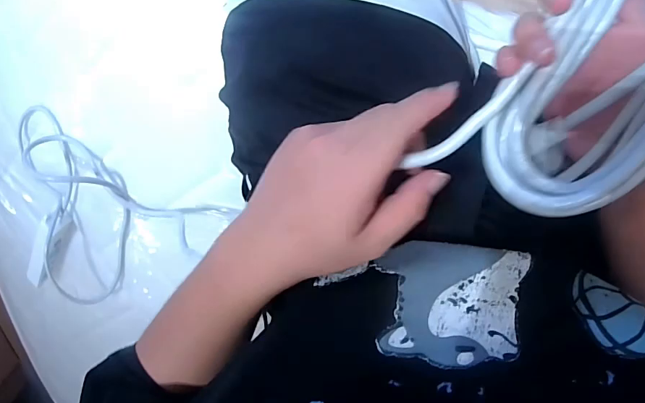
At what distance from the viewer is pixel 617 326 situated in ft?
0.759

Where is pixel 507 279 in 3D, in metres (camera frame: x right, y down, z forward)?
(0.116, 0.051, 0.264)

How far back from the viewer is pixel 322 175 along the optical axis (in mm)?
230

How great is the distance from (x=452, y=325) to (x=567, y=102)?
15.5 cm

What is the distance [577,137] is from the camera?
0.224m

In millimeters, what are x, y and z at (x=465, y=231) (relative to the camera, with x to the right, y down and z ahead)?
(100, 22, 303)

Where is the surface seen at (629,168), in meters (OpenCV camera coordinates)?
(0.150, -0.015, 0.181)

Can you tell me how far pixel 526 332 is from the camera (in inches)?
10.15

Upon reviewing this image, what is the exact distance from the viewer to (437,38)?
1.049 ft

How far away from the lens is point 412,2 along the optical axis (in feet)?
1.018

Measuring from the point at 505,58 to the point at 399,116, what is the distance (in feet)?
0.209

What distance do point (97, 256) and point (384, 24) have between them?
596mm

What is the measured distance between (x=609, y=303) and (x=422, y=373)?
13.5 centimetres

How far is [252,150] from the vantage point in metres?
0.347

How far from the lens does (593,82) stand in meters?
0.213

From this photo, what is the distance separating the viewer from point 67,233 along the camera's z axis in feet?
2.144
